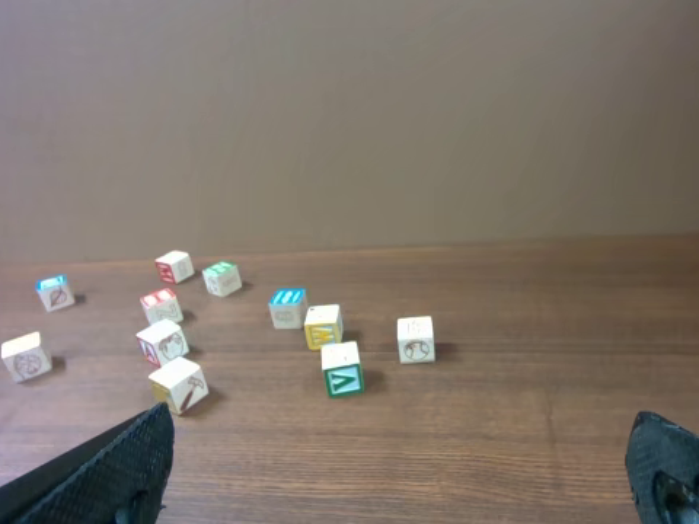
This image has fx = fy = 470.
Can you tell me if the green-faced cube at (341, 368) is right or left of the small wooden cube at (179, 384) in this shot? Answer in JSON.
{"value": "right"}

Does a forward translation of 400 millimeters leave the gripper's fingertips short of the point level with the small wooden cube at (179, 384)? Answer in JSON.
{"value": false}

